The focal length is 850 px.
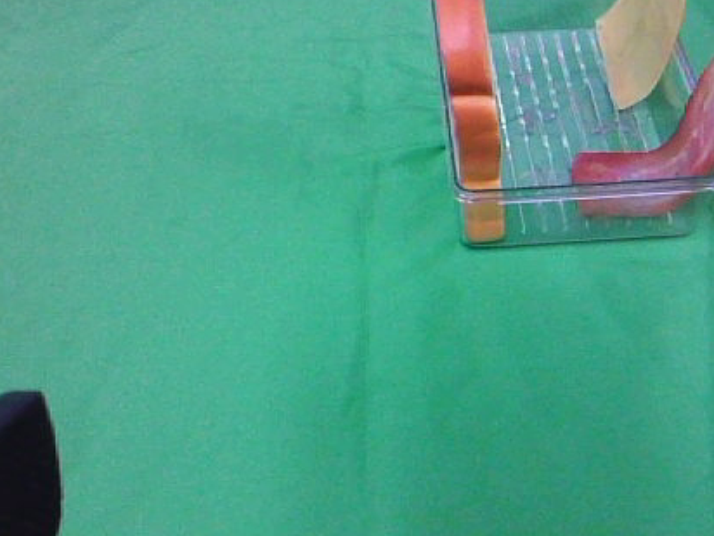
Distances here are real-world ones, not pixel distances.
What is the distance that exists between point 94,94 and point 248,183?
0.128 metres

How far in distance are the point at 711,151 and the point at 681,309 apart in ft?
0.253

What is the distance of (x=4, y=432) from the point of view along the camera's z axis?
108 millimetres

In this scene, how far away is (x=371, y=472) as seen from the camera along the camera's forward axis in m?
0.376

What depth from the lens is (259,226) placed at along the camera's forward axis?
0.461 meters

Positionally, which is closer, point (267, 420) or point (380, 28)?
point (267, 420)

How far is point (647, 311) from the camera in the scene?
41.2 centimetres

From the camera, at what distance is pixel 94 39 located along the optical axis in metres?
0.565

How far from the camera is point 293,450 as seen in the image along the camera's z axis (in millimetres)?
384

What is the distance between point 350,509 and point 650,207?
8.02 inches

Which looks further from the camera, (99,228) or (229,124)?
(229,124)

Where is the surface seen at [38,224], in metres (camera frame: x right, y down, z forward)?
(-0.171, -0.024, 0.472)

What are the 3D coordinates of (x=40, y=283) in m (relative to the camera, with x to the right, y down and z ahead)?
(-0.161, 0.007, 0.449)

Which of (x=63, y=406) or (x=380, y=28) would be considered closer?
(x=63, y=406)

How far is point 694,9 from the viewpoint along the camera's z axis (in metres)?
0.544

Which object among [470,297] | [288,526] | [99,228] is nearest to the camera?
[288,526]

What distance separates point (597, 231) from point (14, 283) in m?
0.299

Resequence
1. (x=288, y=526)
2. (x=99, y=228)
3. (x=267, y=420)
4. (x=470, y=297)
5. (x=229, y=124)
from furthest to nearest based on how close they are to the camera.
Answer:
(x=229, y=124), (x=99, y=228), (x=470, y=297), (x=267, y=420), (x=288, y=526)

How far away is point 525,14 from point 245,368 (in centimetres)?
29.5

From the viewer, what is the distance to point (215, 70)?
540 mm

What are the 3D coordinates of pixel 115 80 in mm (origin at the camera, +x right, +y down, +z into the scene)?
(-151, -117, 539)

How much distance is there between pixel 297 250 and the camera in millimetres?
450

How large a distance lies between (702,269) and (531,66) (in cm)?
17.1
